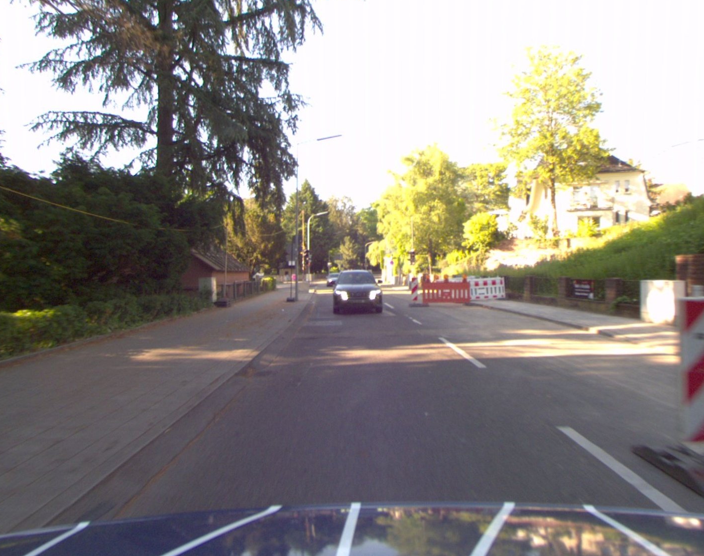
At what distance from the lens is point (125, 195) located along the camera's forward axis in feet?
39.7

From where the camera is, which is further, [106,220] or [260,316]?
[260,316]

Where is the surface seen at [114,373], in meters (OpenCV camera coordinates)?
(-3.68, 1.48, 7.07)

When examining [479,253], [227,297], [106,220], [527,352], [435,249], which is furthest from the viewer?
[435,249]

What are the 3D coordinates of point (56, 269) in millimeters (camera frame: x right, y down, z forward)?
(-6487, -193, 10041)

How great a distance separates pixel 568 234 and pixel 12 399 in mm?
41790

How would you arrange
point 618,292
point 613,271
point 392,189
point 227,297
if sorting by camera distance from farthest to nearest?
point 392,189 → point 227,297 → point 613,271 → point 618,292

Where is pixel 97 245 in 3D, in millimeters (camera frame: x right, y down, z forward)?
(-5891, -765, 10564)

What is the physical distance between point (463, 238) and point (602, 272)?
32.9m

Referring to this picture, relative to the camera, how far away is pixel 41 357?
810 cm

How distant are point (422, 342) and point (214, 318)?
803 cm

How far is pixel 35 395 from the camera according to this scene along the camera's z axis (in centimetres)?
586

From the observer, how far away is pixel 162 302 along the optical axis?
13.3m

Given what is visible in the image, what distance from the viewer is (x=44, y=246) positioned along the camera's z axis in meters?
9.27

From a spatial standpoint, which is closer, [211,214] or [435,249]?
[211,214]

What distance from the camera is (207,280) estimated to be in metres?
18.2

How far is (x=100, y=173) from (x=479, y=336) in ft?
35.4

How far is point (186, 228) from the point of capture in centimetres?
1483

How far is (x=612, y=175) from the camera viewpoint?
4348cm

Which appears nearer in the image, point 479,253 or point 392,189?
point 479,253

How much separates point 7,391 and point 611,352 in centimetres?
983

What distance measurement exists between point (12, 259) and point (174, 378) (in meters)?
4.54

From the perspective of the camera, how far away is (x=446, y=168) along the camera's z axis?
46.5 metres
